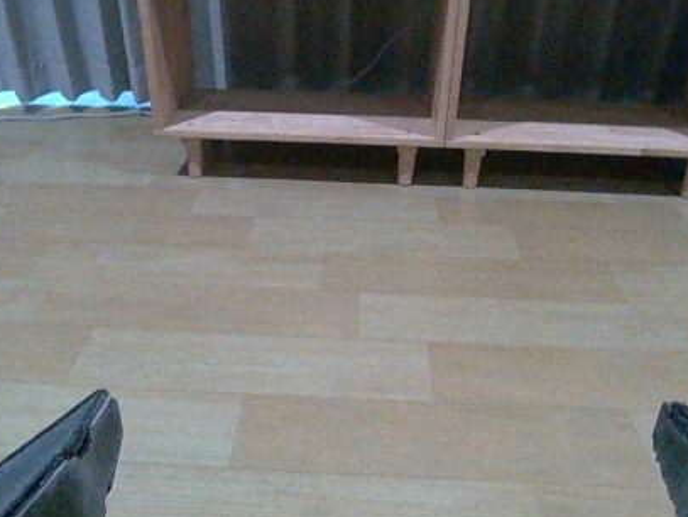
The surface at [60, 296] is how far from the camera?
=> 102.9 centimeters
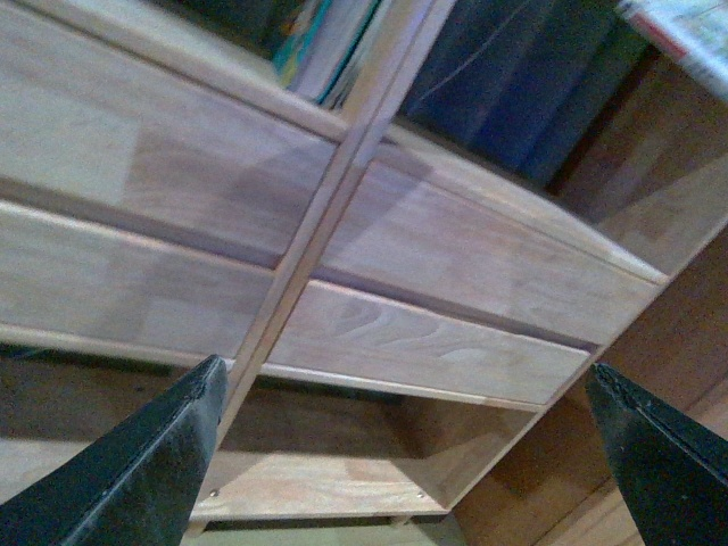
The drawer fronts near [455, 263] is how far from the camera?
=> 55.4 centimeters
